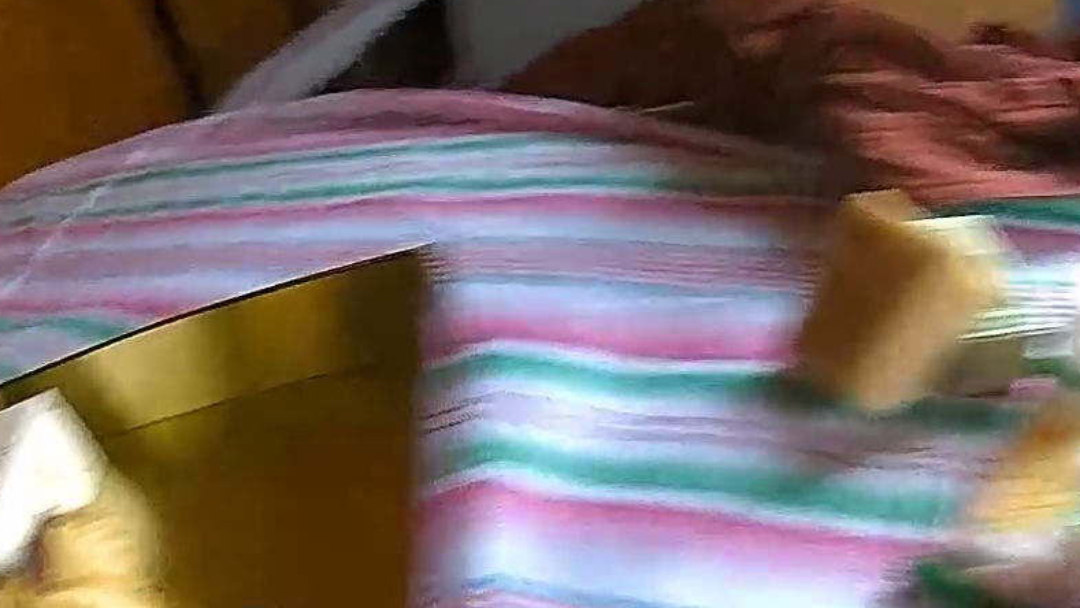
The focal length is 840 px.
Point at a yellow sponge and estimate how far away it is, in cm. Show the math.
Pixel: (898, 295)
Endpoints: (849, 402), (935, 220)
Apparent span = √((935 − 849)² + (402 − 220)²) = 201 px
Real span ≈ 6.8 cm
Depth = focal length × real span / apparent span = 840 × 6.8 / 201 = 28.4 cm
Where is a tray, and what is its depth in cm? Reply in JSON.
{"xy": [259, 425], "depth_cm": 35.3}
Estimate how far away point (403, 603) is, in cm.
27.3
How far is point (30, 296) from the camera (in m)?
0.518
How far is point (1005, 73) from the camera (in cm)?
37.1
